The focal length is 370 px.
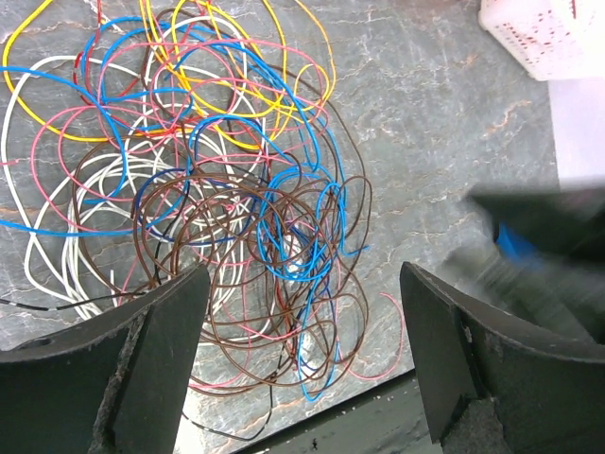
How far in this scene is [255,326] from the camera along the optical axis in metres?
0.28

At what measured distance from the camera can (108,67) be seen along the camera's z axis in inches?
9.20

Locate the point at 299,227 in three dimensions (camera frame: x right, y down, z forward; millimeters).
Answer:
(-7, -1, 308)

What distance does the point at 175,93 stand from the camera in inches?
10.03

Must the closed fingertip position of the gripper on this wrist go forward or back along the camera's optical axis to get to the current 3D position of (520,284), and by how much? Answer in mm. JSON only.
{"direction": "forward", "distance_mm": 22}

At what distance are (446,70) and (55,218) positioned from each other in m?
0.46

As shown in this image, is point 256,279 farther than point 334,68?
No

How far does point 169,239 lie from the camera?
24.4cm

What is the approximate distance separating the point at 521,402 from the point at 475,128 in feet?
1.64

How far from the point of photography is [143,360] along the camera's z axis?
90 mm

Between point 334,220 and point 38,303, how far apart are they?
222 millimetres

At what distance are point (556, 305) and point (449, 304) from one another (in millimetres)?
98

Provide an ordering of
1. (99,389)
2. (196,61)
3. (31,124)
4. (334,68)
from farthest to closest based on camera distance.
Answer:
(334,68) > (196,61) > (31,124) > (99,389)

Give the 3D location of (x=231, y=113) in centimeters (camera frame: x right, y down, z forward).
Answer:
(-5.8, -8.6, 27.9)

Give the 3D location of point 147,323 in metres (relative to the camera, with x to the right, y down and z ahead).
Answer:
(-0.041, 0.024, 0.093)

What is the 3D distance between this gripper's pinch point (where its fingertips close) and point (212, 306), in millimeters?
132

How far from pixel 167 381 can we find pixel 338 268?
0.24 m

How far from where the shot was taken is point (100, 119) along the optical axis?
0.22m

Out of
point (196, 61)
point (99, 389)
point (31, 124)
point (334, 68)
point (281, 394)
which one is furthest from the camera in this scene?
point (334, 68)

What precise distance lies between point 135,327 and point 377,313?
301 mm

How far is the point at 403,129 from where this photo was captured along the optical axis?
0.41 meters

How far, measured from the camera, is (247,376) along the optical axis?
27.6cm

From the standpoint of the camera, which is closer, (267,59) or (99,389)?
(99,389)

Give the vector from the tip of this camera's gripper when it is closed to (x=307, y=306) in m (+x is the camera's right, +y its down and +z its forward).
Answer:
(0.002, 0.046, 0.156)

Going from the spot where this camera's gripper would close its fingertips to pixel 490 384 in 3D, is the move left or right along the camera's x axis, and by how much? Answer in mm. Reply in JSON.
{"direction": "right", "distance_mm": 40}

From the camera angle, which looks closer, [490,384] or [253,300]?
[490,384]

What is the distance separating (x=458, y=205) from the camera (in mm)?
460
